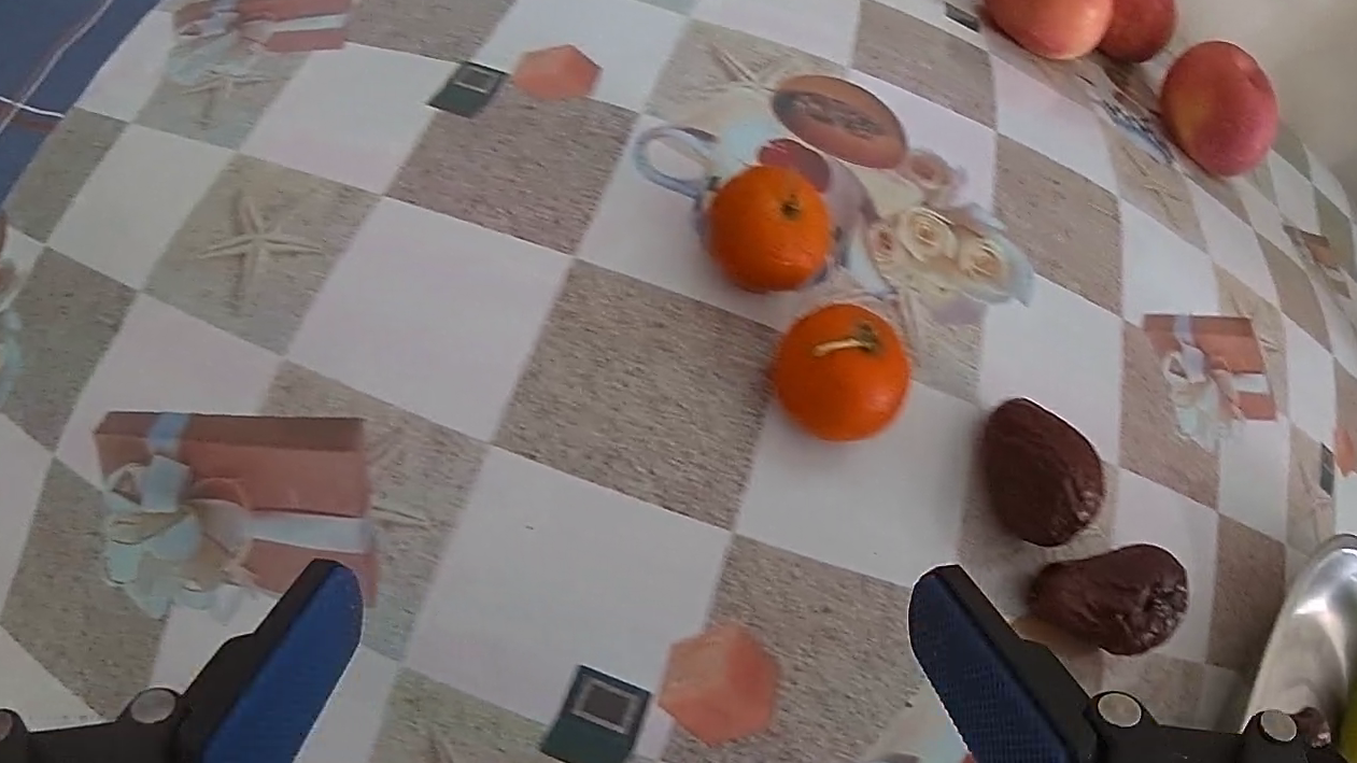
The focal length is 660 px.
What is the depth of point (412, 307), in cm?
18.2
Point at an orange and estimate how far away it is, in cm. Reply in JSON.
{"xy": [843, 368], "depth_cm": 15.5}
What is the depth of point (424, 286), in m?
0.185
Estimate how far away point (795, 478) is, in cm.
17.3
